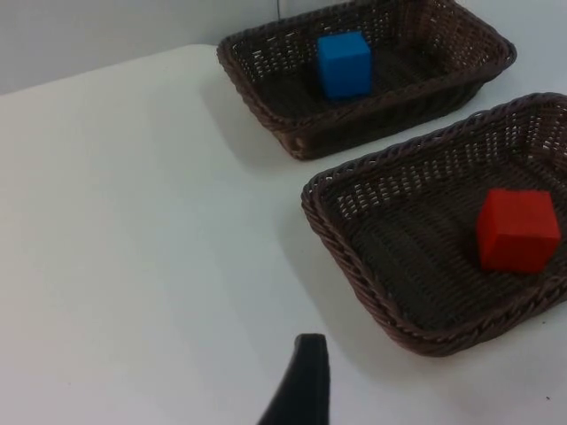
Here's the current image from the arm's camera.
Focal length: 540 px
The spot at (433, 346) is 59 mm above the table.
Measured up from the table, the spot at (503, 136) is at 40 mm.
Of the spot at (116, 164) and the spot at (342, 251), the spot at (342, 251) is higher.
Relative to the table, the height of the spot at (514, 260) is 30 mm.
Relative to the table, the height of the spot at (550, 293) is 56 mm.
